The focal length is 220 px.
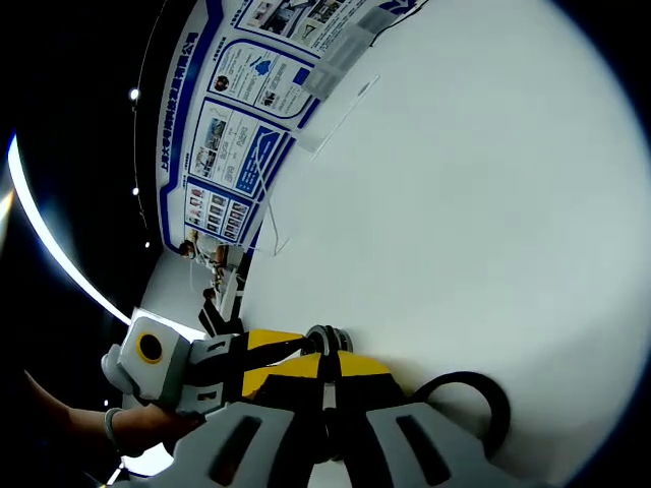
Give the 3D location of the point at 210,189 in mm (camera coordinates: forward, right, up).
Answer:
(2588, -1663, 860)

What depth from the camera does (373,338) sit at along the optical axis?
119mm

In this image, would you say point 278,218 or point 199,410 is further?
point 278,218

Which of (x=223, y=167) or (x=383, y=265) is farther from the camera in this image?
(x=223, y=167)

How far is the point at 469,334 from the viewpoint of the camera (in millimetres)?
70

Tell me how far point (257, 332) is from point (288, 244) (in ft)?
0.761

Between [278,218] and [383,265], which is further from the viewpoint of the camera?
[278,218]

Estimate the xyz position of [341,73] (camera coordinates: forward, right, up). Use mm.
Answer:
(708, 52, 782)

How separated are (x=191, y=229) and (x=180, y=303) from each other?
1.631 metres

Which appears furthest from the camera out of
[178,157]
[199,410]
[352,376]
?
[178,157]

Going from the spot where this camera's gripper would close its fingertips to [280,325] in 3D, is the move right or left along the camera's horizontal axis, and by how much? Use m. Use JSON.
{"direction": "left", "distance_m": 0.069}

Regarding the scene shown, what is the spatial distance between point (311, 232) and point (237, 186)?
8.891 ft

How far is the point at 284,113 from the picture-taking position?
5.981 feet

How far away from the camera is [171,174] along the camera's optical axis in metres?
2.317

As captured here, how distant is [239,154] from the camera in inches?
85.98

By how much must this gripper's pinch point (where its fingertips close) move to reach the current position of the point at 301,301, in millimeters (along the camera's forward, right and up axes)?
(109, -35, 6)

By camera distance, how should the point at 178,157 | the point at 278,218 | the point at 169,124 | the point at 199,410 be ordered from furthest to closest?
the point at 178,157 → the point at 169,124 → the point at 278,218 → the point at 199,410

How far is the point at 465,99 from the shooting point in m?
0.105

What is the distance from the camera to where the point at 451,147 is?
4.40 inches

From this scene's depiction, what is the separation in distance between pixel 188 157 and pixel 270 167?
3.725ft

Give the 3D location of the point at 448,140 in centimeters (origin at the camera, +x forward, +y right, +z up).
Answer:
(11.6, 8.0, 7.5)

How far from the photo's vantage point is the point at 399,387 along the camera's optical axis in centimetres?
7.0

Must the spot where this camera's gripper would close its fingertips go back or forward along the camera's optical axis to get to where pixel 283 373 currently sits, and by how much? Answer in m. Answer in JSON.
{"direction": "back", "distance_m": 0.043}

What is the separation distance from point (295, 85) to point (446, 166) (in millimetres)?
2142

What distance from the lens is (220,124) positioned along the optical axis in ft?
6.025

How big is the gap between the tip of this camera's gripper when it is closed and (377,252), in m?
0.071

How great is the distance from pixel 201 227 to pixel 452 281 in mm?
3875
